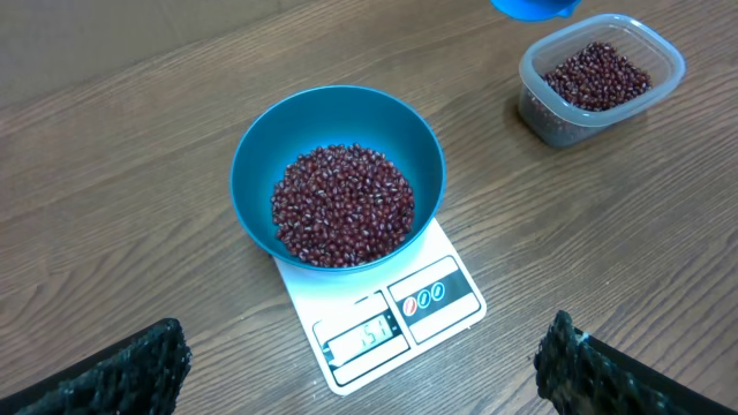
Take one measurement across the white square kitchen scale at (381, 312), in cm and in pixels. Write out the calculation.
True size ≈ 15.2 cm
Edge pixels: (305, 330), (461, 262)
Size in pixels = √((461 − 305)² + (330 − 262)²) = 170 px
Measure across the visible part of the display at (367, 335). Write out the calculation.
True size ≈ 5.1 cm
Edge pixels: (334, 353), (388, 325)
Size in pixels = √((388 − 334)² + (353 − 325)²) = 61 px
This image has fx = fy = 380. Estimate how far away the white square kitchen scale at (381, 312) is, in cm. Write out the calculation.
Distance = focal length × true size / size in pixels = 380 × 15.2 / 170 = 34.0 cm
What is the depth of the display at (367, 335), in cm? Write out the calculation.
Distance = focal length × true size / size in pixels = 380 × 5.1 / 61 = 31.8 cm
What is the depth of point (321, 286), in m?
0.335
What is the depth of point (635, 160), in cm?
41.8
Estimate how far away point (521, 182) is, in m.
0.406
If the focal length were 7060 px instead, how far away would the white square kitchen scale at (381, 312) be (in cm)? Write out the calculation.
Distance = focal length × true size / size in pixels = 7060 × 15.2 / 170 = 631.2 cm
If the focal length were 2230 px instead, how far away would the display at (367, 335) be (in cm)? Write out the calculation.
Distance = focal length × true size / size in pixels = 2230 × 5.1 / 61 = 186.4 cm
